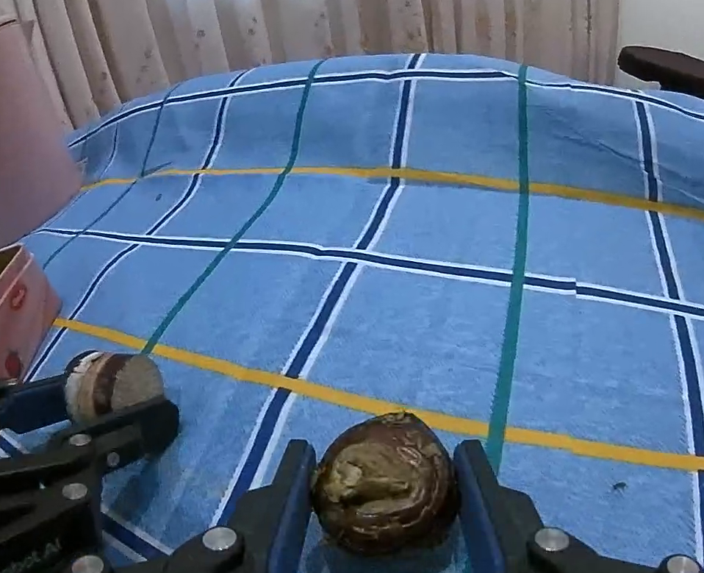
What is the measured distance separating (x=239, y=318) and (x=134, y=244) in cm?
12.8

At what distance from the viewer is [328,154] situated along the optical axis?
295 millimetres

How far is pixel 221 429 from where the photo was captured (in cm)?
15.4

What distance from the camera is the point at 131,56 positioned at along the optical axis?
833 mm

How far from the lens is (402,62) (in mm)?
293

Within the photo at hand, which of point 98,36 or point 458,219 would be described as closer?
point 458,219

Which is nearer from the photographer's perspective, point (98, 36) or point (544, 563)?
point (544, 563)

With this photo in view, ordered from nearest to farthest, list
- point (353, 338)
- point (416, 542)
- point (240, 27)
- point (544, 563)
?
point (544, 563), point (416, 542), point (353, 338), point (240, 27)

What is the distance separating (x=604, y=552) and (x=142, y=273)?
257 millimetres

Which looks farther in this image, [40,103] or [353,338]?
[40,103]

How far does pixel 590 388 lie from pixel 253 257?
0.173 metres

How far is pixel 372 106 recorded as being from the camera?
0.942 ft

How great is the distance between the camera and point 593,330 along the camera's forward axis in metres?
0.161

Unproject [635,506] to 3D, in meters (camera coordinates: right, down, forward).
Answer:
(0.085, 0.065, 0.104)

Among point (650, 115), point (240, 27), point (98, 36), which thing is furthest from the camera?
point (240, 27)

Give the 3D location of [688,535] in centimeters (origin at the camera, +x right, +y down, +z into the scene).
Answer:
(10.1, 7.2, 9.1)

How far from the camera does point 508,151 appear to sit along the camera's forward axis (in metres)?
0.248

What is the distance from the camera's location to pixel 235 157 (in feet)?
1.066

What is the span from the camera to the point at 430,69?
0.278m

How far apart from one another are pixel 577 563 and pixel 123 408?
0.140 m

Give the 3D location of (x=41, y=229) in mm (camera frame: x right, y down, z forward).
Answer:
(-285, -60, 342)

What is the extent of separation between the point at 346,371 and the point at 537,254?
0.351 feet

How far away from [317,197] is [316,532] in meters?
0.197
